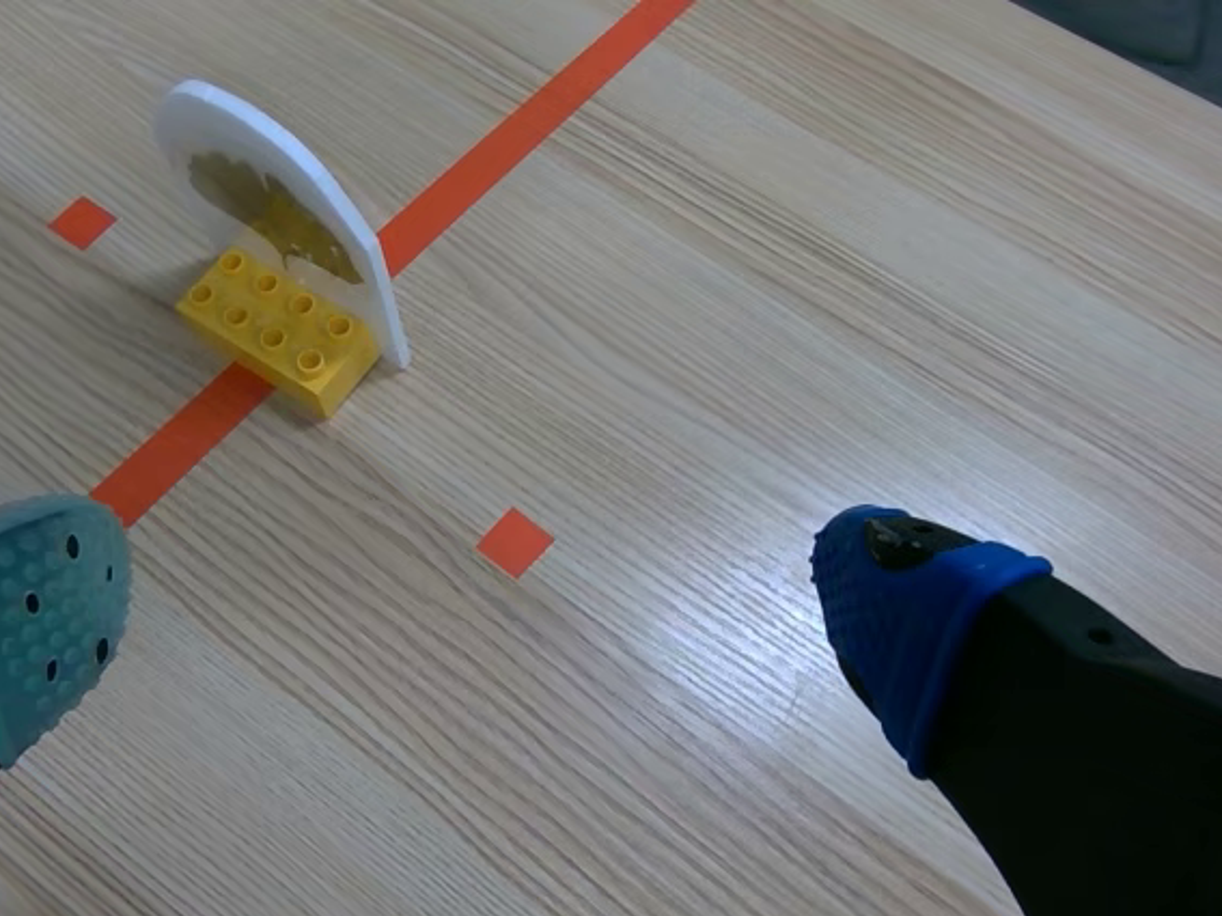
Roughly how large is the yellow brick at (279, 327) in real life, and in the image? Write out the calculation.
Real size ≈ 6.8 cm
Endpoints: (204, 275), (358, 382)
Apparent size = √((358 - 204)² + (382 - 275)²) = 188 px
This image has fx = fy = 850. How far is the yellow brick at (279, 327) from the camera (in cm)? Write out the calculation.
Depth = focal length × real size / apparent size = 850 × 6.8 / 188 = 30.7 cm
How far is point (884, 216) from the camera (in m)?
0.373
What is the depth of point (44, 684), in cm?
9.8
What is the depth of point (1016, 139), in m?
0.400
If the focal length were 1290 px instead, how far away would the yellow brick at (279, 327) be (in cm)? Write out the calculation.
Depth = focal length × real size / apparent size = 1290 × 6.8 / 188 = 46.7 cm
